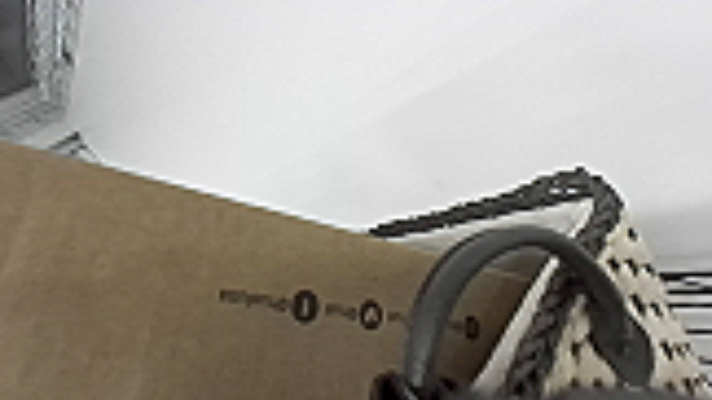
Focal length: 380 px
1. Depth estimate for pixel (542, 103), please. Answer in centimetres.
40.7
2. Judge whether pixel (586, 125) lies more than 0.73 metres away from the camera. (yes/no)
No.
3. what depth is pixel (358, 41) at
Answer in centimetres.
50.2
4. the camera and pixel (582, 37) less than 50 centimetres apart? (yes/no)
Yes.
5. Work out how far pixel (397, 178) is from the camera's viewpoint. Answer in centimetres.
59.3
